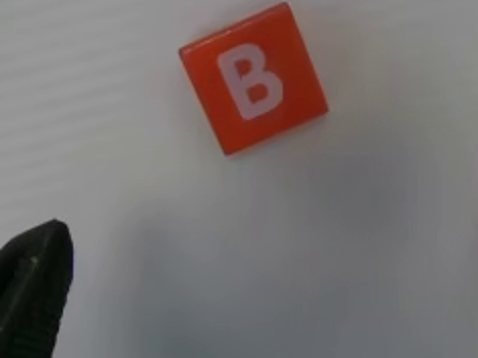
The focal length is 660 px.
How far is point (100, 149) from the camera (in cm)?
18.5
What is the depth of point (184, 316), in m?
0.204
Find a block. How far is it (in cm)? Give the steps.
Position in the image: (249, 68)
Endpoints: (231, 24), (279, 132)
Span in pixels = sqrt((279 - 231)**2 + (132 - 24)**2) = 118 px
Actual span ~ 2.9 cm
Depth = focal length * actual span / span in pixels = 660 * 2.9 / 118 = 16.2 cm
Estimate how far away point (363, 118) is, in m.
0.187
